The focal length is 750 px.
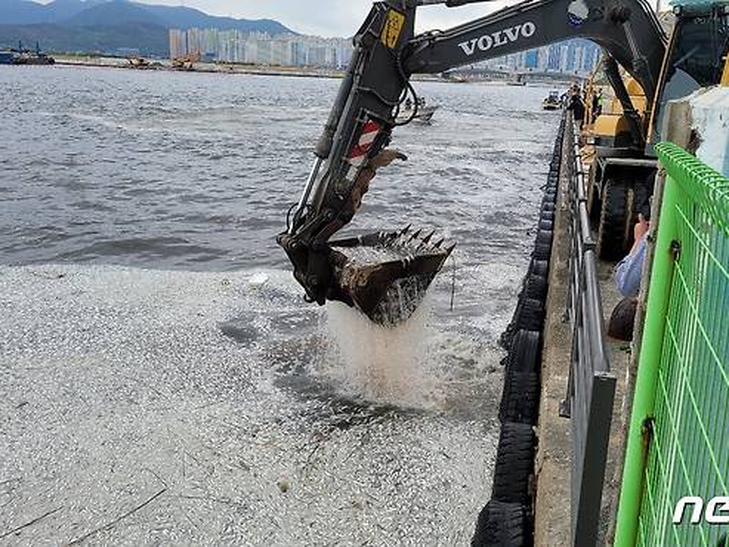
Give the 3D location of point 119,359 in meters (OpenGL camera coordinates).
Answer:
(-2.54, -0.90, -7.81)

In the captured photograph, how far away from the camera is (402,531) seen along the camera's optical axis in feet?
16.2

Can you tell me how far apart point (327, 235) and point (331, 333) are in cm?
210

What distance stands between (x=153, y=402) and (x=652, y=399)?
545 cm

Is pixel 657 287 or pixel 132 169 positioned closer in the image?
pixel 657 287

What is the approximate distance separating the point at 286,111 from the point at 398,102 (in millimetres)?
45495

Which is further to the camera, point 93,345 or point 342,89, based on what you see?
point 93,345

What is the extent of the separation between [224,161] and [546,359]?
19735 millimetres

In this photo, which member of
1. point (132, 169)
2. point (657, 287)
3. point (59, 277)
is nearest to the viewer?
point (657, 287)

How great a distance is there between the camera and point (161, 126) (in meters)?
34.9

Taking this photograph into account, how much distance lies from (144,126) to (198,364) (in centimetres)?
2875

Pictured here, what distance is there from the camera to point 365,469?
5.69 m

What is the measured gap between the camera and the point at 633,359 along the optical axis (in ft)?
8.07

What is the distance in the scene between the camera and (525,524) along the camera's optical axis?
4.12m

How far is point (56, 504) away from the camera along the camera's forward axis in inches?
205

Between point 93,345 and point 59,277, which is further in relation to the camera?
point 59,277

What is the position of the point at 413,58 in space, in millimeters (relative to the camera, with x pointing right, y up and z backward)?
(442, 1942, -6719)

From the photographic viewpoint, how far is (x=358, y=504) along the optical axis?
5207 mm

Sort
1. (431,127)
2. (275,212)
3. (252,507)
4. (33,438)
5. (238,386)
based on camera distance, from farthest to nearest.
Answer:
(431,127) > (275,212) > (238,386) > (33,438) > (252,507)

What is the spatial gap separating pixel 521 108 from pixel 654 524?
75.5 metres

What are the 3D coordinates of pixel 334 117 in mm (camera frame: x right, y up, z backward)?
(-258, 1371, -6563)

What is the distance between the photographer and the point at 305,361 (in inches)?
312

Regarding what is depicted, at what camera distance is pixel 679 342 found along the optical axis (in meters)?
2.06
